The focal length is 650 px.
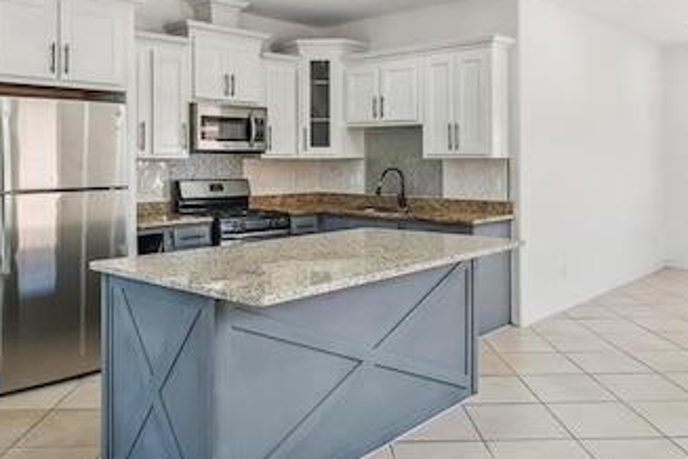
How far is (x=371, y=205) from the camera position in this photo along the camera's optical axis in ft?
20.5

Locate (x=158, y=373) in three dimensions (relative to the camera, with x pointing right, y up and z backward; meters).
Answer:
(-0.73, -0.56, -2.67)

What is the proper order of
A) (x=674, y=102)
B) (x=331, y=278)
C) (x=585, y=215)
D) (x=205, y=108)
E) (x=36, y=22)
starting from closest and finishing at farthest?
(x=331, y=278) → (x=36, y=22) → (x=205, y=108) → (x=585, y=215) → (x=674, y=102)

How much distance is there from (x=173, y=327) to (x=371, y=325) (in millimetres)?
938

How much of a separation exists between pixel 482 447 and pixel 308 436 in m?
0.95

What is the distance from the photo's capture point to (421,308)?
338cm

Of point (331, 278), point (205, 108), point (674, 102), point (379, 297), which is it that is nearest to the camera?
point (331, 278)

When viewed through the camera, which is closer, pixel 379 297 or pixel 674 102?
pixel 379 297

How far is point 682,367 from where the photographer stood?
4.42m

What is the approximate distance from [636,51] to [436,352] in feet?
17.4

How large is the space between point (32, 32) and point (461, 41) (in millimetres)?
3164

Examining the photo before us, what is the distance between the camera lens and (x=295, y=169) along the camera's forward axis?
6492 millimetres

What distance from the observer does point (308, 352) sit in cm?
277

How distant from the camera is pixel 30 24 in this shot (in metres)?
3.85

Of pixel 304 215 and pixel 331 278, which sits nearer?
pixel 331 278

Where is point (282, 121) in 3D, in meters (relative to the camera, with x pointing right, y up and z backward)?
(-0.56, 1.01, -5.90)

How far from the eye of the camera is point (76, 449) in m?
3.26

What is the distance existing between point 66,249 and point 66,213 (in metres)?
0.22

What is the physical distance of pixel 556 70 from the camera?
565 cm

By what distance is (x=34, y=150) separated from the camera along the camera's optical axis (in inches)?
152

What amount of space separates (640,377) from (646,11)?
3.55m

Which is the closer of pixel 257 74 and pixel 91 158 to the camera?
pixel 91 158

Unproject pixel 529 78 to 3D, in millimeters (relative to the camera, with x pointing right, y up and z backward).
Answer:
(1529, 1249, -5244)
